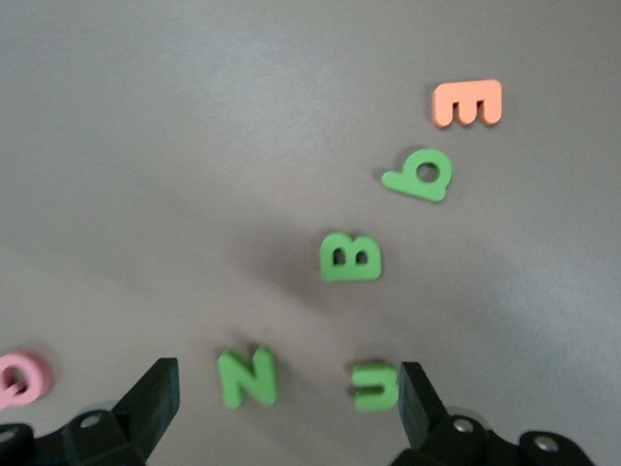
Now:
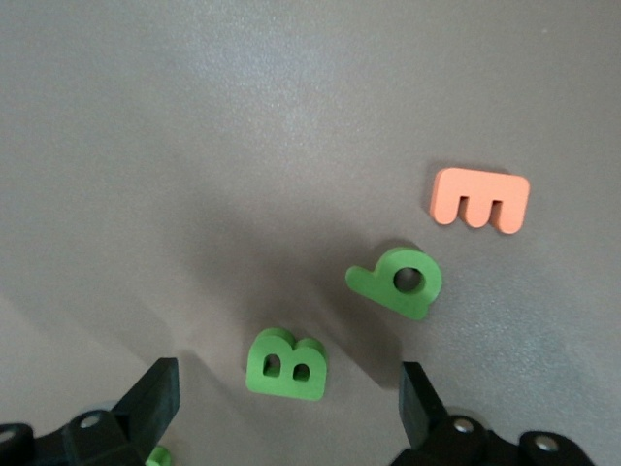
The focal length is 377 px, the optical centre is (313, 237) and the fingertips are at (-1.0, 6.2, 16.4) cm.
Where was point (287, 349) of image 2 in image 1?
[348, 242]
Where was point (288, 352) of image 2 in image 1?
[348, 244]
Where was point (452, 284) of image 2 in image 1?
[459, 169]
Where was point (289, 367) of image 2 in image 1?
[350, 255]
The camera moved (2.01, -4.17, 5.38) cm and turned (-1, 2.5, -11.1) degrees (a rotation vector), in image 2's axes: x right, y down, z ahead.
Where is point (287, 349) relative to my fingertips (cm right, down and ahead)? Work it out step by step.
Match in image 1: (348, 242)
Lens distortion: small
With the camera's turn undone = (348, 242) rotated by (1, -2.5, 11.1) degrees = (331, 240)
Shift in y = 240 − 349 = -109 px
Pixels from centre = 240 − 237 = 3 px
Depth = (focal length × move down − pixels from centre × move ahead) / shift = (377 × (-4.17) − 3 × 5.38) / (-109) = (-1572.09 − 16.14) / (-109) = -1588.23 / (-109) = 14.6 cm
Right of the camera = (x − centre x) × depth / focal length = (287 − 313) × 14.6 / 377 = -1.0 cm
Down from the camera = (y − centre y) × depth / focal length = (349 − 237) × 14.6 / 377 = 4.3 cm
Offset = (right, down, depth) − fingertips = (-1.0, 4.3, 14.6) − (-1.0, 6.2, 16.4) = (0.0, -1.9, -1.8) cm
Would closing now pinch that exact spot? no
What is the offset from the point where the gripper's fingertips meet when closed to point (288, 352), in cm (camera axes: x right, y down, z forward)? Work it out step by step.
Match in image 1: (348, 244)
Lens distortion: small
With the camera's turn undone = (348, 244) rotated by (1, -2.5, 11.1) degrees = (330, 242)
Shift in y = 242 − 352 = -110 px
Pixels from centre = 242 − 237 = 5 px
Depth = (focal length × move down − pixels from centre × move ahead) / shift = (377 × (-4.17) − 5 × 5.38) / (-110) = (-1572.09 − 26.9) / (-110) = -1598.99 / (-110) = 14.5 cm
Right of the camera = (x − centre x) × depth / focal length = (288 − 313) × 14.5 / 377 = -1.0 cm
Down from the camera = (y − centre y) × depth / focal length = (352 − 237) × 14.5 / 377 = 4.4 cm
Offset = (right, down, depth) − fingertips = (-1.0, 4.4, 14.5) − (-1.0, 6.2, 16.4) = (0.0, -1.8, -1.9) cm
Would closing now pinch that exact spot? no
